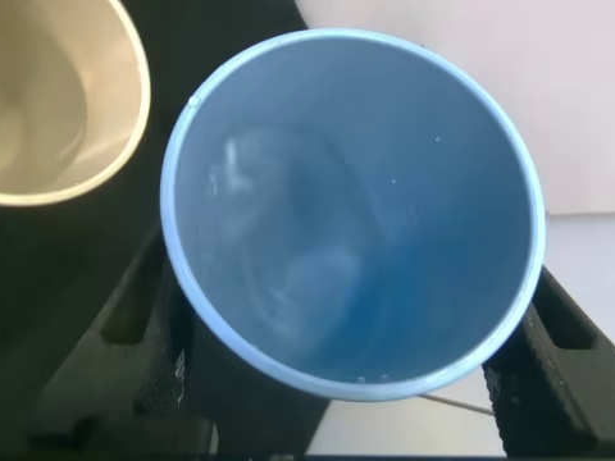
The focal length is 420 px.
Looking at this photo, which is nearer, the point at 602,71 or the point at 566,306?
the point at 566,306

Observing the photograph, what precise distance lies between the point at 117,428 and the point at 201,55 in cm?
26.2

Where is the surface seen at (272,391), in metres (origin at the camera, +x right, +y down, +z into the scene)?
(-0.027, 0.123, 0.315)

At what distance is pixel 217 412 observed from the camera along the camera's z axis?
276mm

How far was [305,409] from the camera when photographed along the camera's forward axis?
1.127 ft

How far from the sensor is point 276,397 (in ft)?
1.045

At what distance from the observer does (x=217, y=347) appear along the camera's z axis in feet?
0.911

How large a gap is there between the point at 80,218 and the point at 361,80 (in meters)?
0.176

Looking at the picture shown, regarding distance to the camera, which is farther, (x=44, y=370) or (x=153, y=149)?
(x=153, y=149)

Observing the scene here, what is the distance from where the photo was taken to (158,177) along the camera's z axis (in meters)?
0.249

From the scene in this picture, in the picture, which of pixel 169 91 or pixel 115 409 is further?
pixel 169 91

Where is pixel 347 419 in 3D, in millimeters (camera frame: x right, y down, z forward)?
(34, 159, 347)

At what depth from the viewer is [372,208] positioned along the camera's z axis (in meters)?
0.127

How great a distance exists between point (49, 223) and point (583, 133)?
399 mm

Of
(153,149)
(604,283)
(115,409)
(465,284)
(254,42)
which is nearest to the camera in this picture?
(115,409)

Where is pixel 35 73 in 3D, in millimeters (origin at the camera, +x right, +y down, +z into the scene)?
(-105, -60, 158)

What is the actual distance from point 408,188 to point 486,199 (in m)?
0.026

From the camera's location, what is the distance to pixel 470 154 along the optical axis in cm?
9.7

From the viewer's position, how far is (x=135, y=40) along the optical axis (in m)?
0.133

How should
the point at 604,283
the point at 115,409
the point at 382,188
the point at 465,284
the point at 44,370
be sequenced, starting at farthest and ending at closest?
the point at 604,283, the point at 44,370, the point at 382,188, the point at 465,284, the point at 115,409

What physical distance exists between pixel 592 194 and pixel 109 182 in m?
0.411

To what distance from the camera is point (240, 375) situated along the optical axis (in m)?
0.292

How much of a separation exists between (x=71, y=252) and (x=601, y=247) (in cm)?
43.4
